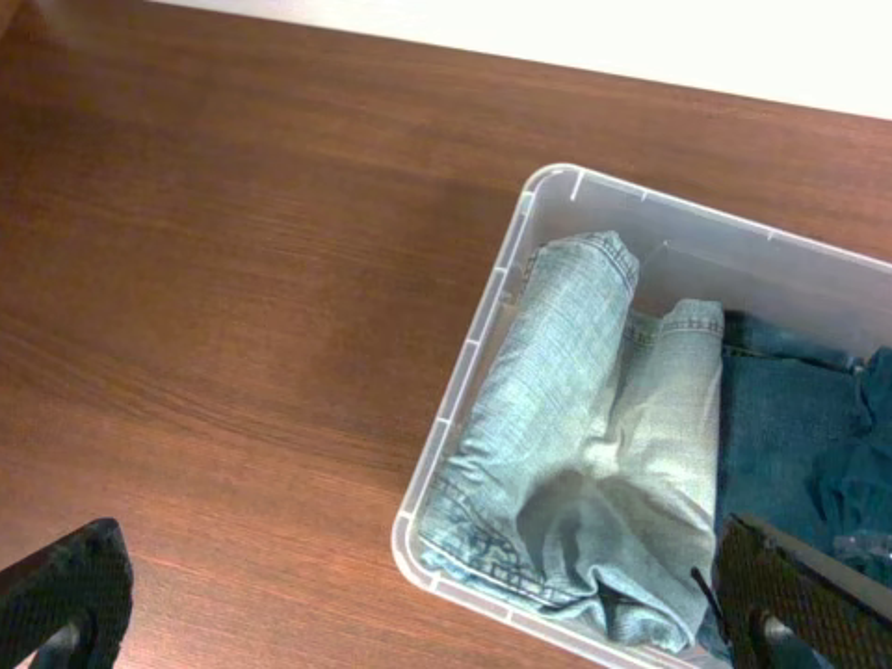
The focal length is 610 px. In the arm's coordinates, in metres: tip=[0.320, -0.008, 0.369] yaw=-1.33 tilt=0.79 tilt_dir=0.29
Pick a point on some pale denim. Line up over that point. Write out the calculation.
Pale denim: at (567, 519)
Spot straight below the gripper: (443, 546)
Error right in the picture ≈ 0.075 m
Error up in the picture ≈ 0.016 m
Picture right, in the arm's axes = (cos(yaw), sin(yaw)) = (cos(-1.33), sin(-1.33)) = (0.238, -0.971)
Picture up, in the arm's axes = (-sin(yaw), cos(yaw)) = (0.971, 0.238)
Move = error right × picture right + error up × picture up = 0.075 × (0.238, -0.971) + 0.016 × (0.971, 0.238) = (0.033, -0.069) m
Goal = tip + move = (0.320, -0.008) + (0.033, -0.069) = (0.353, -0.077) m
Length of the move = √(0.033² + (-0.069)²) = 0.076 m
Lined up before the move (within 0.02 m)? 0.076 ≥ 0.02, so no
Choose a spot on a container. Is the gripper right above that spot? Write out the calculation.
Container: at (831, 294)
Spot straight below the gripper: (443, 546)
Error right in the picture ≈ 0.258 m
Error up in the picture ≈ 0.160 m
Picture right, in the arm's axes = (cos(yaw), sin(yaw)) = (cos(-1.33), sin(-1.33)) = (0.238, -0.971)
Picture up, in the arm's axes = (-sin(yaw), cos(yaw)) = (0.971, 0.238)
Move = error right × picture right + error up × picture up = 0.258 × (0.238, -0.971) + 0.160 × (0.971, 0.238) = (0.217, -0.212) m
Goal = tip + move = (0.320, -0.008) + (0.217, -0.212) = (0.537, -0.220) m
Length of the move = √(0.217² + (-0.212)²) = 0.303 m
Lined up (within 0.02 m)? 0.303 ≥ 0.02, so no
